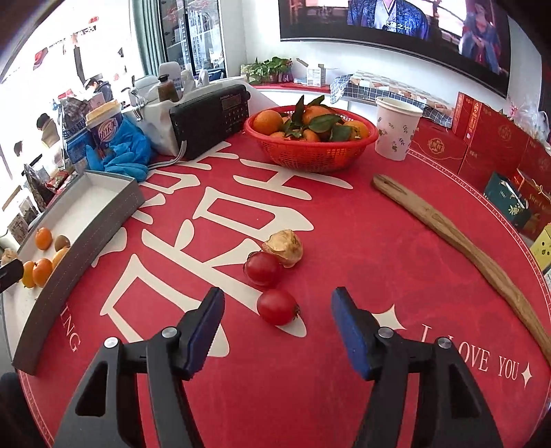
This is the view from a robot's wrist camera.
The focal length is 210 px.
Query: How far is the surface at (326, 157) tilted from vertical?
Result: 20°.
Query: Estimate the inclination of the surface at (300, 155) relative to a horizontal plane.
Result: 65°.
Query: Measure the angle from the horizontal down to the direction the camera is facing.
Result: 46°.
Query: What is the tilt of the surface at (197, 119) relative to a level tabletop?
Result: 89°.
